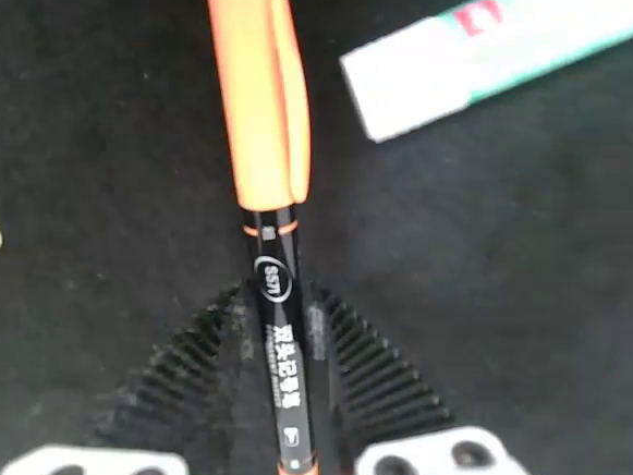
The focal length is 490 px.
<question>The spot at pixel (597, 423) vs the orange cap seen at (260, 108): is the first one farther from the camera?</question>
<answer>Yes</answer>
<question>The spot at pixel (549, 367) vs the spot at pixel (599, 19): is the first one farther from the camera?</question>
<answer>Yes</answer>
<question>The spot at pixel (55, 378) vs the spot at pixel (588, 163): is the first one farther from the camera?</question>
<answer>Yes</answer>
